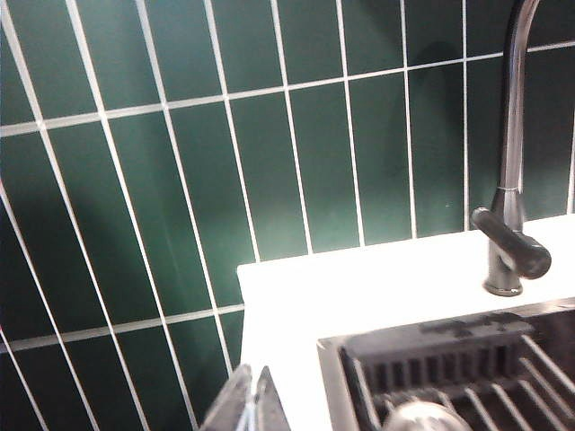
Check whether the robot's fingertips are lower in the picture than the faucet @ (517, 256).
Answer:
yes
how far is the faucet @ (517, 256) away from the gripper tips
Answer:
17.5 inches
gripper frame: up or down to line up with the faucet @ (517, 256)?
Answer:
down
